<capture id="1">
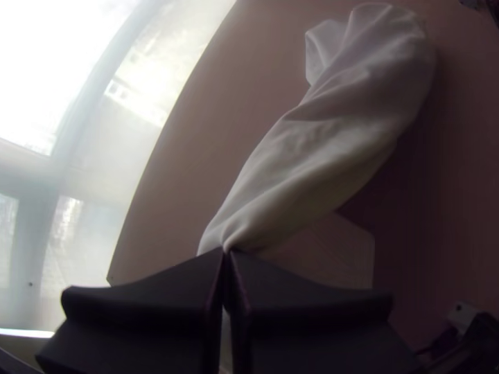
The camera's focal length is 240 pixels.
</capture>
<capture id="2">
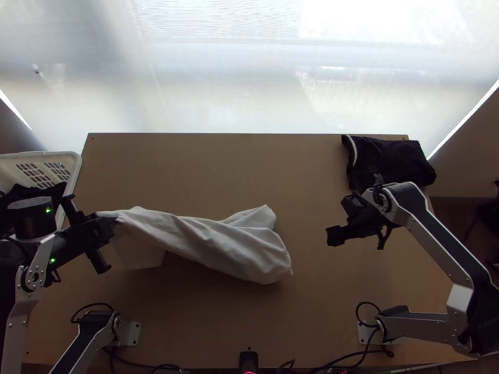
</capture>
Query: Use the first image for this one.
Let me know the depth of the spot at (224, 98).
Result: Looks like 472 mm.
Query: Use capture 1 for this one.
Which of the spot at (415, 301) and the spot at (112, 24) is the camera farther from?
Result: The more distant is the spot at (112, 24).
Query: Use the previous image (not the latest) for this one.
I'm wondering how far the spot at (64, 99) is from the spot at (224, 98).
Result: About 427 mm apart.
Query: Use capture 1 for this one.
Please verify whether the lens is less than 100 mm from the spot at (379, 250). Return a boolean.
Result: false
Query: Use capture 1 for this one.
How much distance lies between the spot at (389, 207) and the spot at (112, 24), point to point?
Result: Around 772 mm.
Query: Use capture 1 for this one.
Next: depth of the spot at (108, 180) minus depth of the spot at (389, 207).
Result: The spot at (108, 180) is farther by 347 mm.
